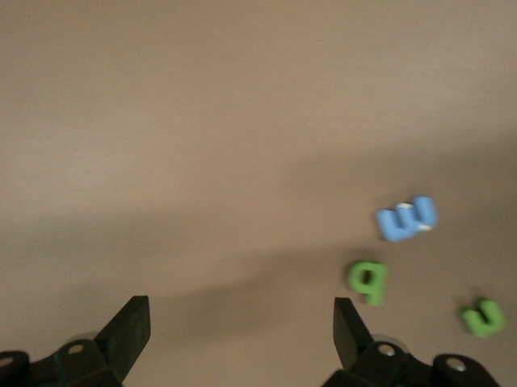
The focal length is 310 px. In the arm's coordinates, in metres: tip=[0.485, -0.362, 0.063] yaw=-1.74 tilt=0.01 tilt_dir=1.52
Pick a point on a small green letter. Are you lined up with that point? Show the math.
Small green letter: pixel (367, 276)
Where the gripper would land: (248, 271)
Offset right in the image ≈ 0.089 m
Offset up in the image ≈ -0.005 m
Image right, in the arm's axes = (cos(yaw), sin(yaw)) = (cos(-1.74), sin(-1.74)) = (-0.168, -0.986)
Image up, in the arm's axes = (-sin(yaw), cos(yaw)) = (0.986, -0.168)
Move = offset right * image right + offset up * image up = 0.089 * (-0.168, -0.986) + (-0.005) * (0.986, -0.168) = (-0.020, -0.087) m
Goal = tip + move = (0.485, -0.362) + (-0.020, -0.087) = (0.465, -0.449) m
Distance to move = sqrt((-0.020)^2 + (-0.087)^2) = 0.089 m
Lined up (within 0.02 m)? 0.089 >= 0.02, so no
